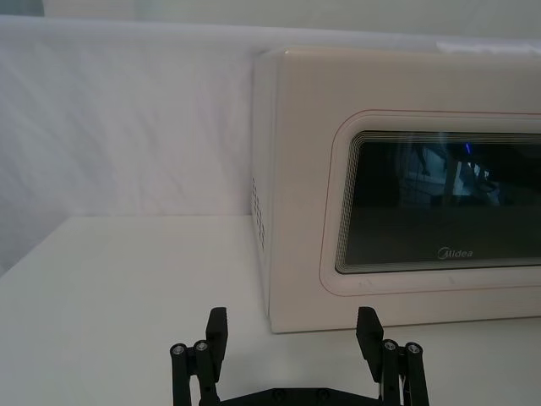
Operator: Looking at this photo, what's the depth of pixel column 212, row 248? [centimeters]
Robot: I'd estimate 46.4 cm.
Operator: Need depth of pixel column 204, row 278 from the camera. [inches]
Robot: It's 15.5 in away.
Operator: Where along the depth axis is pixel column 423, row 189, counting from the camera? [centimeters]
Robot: Roughly 26.2 cm.
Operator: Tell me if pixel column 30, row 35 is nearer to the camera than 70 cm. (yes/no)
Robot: yes
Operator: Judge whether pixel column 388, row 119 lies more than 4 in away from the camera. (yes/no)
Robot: yes
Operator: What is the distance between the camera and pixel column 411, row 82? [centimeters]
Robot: About 21.9 cm.
